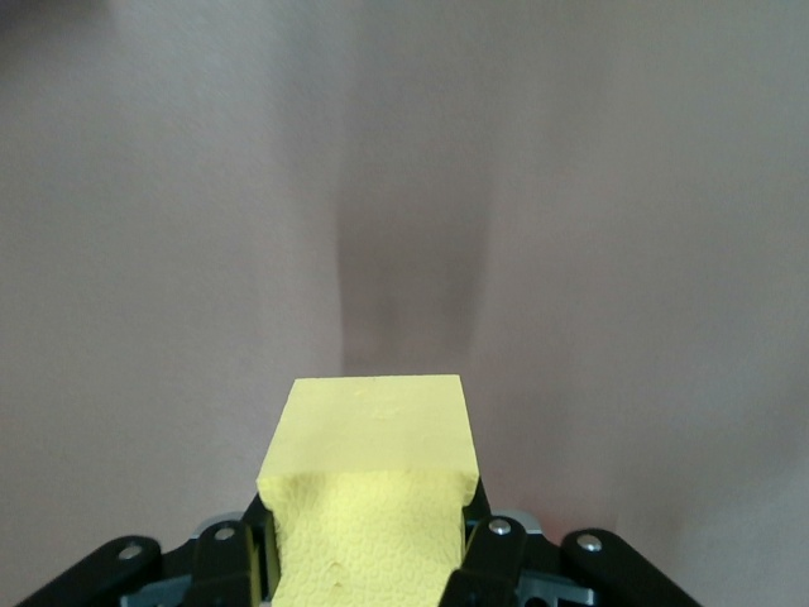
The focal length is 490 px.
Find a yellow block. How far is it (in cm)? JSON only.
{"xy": [367, 481], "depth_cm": 12.3}
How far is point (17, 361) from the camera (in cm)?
22.6
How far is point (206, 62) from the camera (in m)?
0.203
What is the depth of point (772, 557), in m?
0.308
